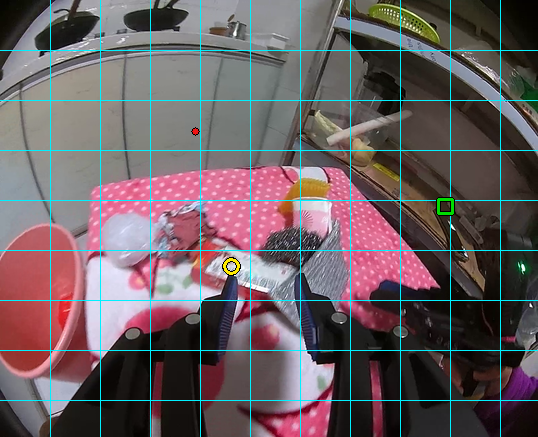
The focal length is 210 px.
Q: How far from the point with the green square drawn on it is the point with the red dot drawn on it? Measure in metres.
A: ~1.037 meters
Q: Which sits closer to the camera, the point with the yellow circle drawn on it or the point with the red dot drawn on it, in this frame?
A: the point with the yellow circle drawn on it
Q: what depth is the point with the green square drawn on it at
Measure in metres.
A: ~0.523 meters
